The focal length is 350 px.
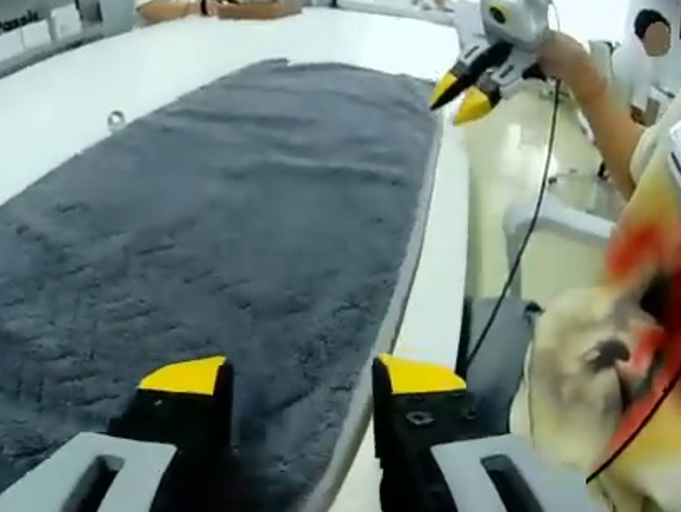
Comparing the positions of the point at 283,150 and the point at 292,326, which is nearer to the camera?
the point at 292,326

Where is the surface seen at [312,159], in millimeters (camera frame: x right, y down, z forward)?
(-25, -86, 305)

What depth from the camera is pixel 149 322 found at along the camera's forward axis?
0.532 ft

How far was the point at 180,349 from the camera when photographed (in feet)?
0.505

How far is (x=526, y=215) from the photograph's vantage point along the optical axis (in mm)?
439

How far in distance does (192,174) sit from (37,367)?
0.195 m

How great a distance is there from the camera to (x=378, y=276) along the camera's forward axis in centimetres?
21.8

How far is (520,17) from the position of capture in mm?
279

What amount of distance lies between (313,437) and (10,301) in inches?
7.62

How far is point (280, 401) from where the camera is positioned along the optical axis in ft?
0.493

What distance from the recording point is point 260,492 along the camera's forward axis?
11.8 cm

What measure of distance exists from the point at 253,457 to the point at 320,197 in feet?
0.626

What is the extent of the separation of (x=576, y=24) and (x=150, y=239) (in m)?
6.000

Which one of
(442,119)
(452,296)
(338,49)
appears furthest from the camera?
(338,49)

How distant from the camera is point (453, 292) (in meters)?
0.214

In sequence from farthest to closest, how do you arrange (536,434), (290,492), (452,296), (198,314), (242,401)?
(536,434)
(452,296)
(198,314)
(242,401)
(290,492)

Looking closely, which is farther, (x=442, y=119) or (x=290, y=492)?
(x=442, y=119)

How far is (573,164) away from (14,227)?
287.3 centimetres

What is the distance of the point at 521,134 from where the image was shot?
2646 mm

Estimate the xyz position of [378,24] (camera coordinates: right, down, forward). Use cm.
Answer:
(17.7, -90.5, 118.2)

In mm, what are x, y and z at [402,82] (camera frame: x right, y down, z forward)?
(107, -276, 520)

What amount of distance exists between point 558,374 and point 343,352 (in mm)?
229

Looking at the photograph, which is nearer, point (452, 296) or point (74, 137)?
point (452, 296)
